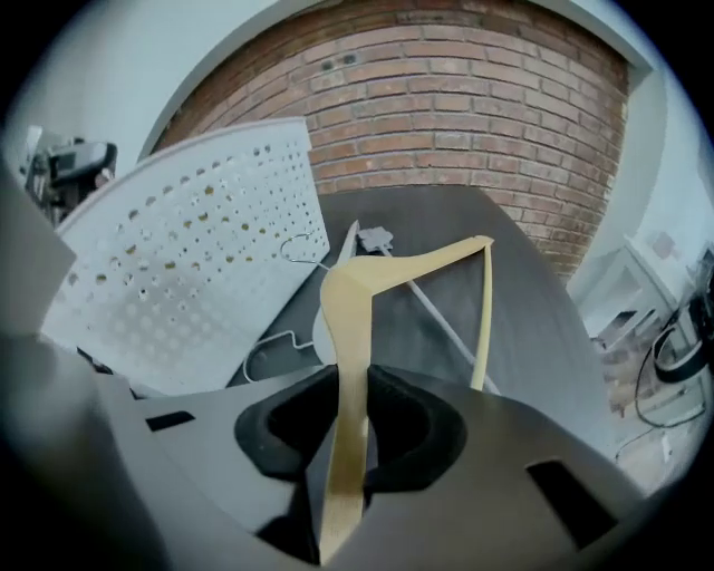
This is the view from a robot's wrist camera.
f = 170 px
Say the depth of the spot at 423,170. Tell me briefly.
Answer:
Maybe 48.2 centimetres.
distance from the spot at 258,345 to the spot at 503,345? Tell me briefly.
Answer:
About 28.6 centimetres apart.
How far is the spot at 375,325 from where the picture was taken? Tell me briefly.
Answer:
That's 18.8 centimetres.
